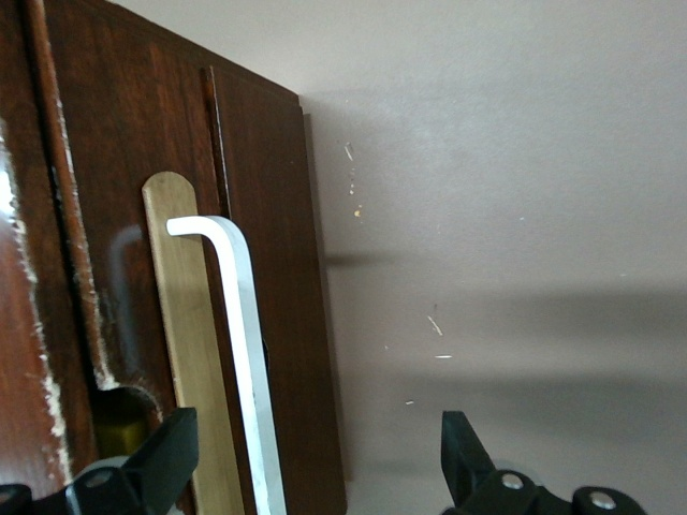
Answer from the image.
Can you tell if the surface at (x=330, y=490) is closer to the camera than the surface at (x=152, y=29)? no
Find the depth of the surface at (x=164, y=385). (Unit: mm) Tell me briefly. Looks like 173 millimetres.
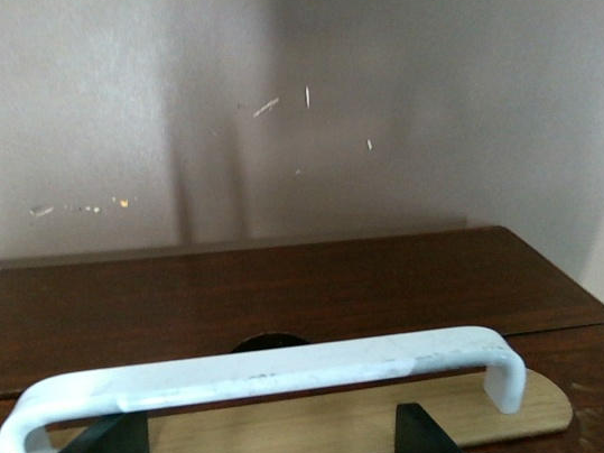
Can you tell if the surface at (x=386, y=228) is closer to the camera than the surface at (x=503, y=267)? no
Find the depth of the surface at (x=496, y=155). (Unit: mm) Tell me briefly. Looks like 280 millimetres.
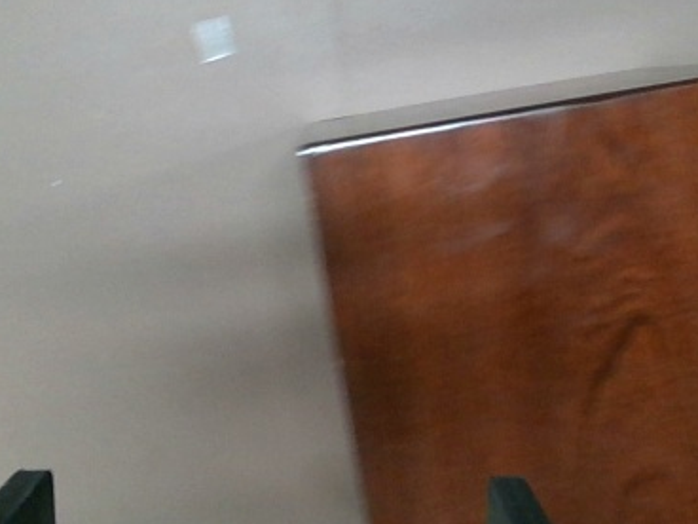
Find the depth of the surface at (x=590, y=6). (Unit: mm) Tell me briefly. Looks like 549 millimetres.
